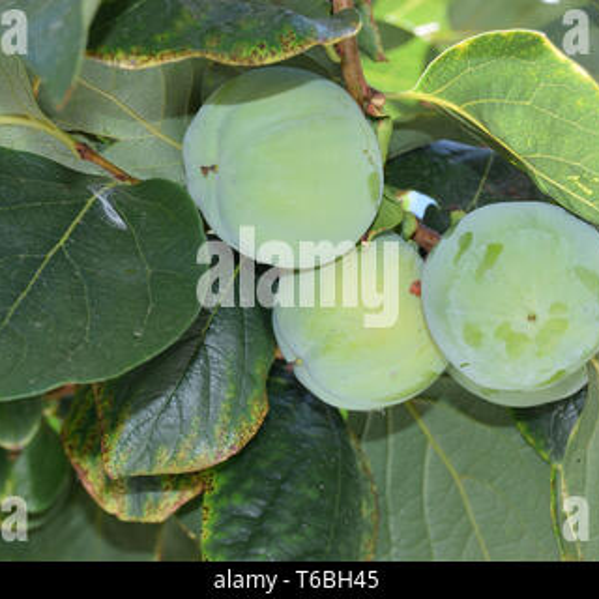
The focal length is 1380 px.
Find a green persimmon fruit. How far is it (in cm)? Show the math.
Position in the image: (283, 167)
Edges: (212, 94), (356, 240)
Size in pixels = sqrt((356 - 212)^2 + (240 - 94)^2) = 205 px
Actual size ≈ 6.0 cm
Depth = focal length * actual size / size in pixels = 1380 * 6.0 / 205 = 40.4 cm
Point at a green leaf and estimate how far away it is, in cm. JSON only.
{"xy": [553, 130], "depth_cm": 40.5}
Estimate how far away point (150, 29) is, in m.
0.379
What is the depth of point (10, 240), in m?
0.403
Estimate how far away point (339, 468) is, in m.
0.481
